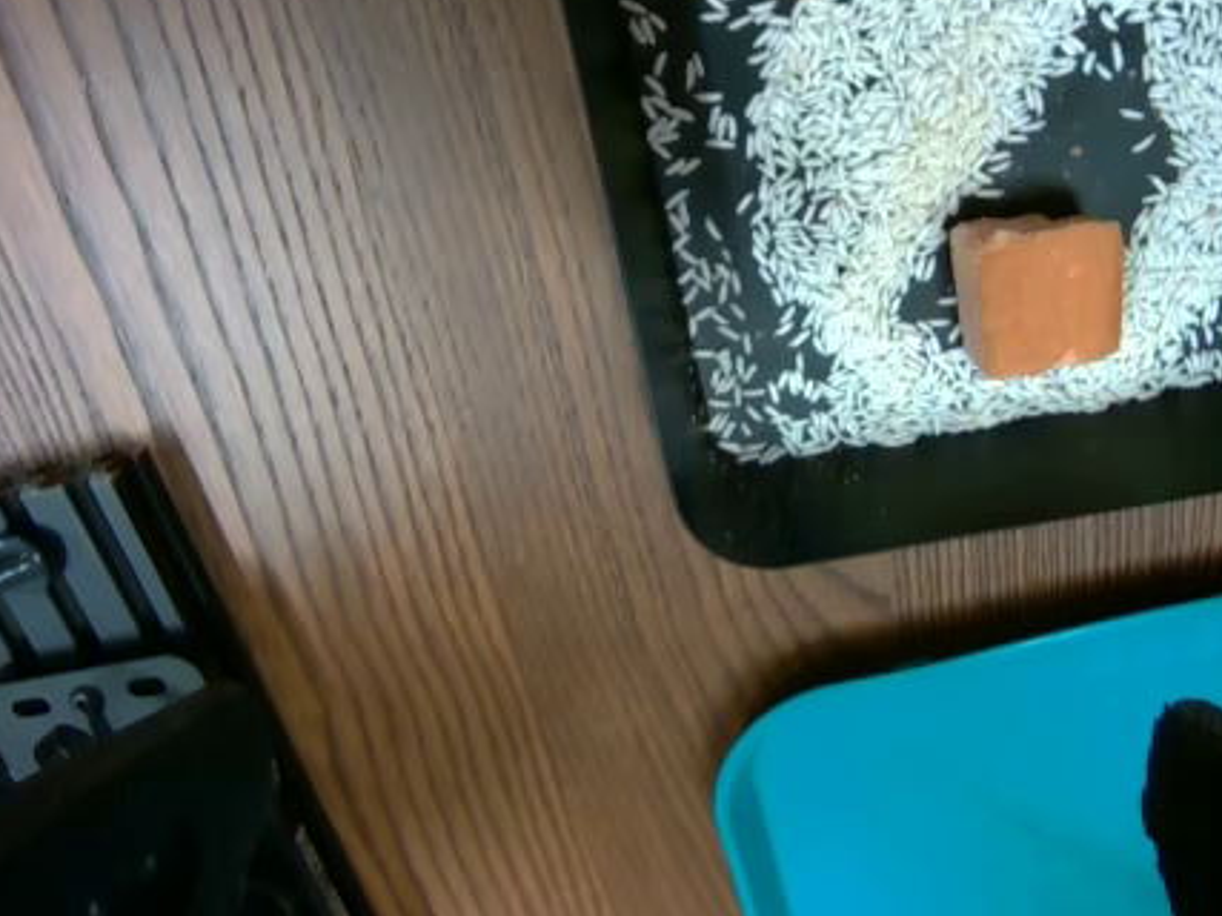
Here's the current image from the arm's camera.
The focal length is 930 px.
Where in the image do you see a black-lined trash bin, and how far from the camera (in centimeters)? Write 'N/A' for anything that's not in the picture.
N/A

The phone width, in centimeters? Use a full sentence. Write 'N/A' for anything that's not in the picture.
N/A

